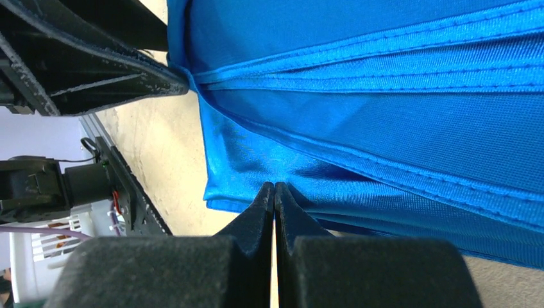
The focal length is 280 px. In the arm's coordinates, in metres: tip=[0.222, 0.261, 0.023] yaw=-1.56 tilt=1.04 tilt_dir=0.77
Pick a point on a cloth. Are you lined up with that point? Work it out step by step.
Cloth: at (371, 97)
Where the gripper would land, going straight down: (284, 184)
Offset right in the picture: about 0.048 m
Offset up in the picture: about 0.047 m
Picture right, in the arm's axes = (cos(yaw), sin(yaw)) = (cos(-1.56), sin(-1.56)) = (0.011, -1.000)
Picture up, in the arm's axes = (-sin(yaw), cos(yaw)) = (1.000, 0.011)
Move = offset right * picture right + offset up * picture up = 0.048 * (0.011, -1.000) + 0.047 * (1.000, 0.011) = (0.048, -0.047) m
New position = tip + move = (0.222, 0.261) + (0.048, -0.047) = (0.270, 0.214) m
Length of the move = sqrt(0.048^2 + (-0.047)^2) = 0.067 m
Lined up (within 0.02 m)? 0.067 >= 0.02, so no
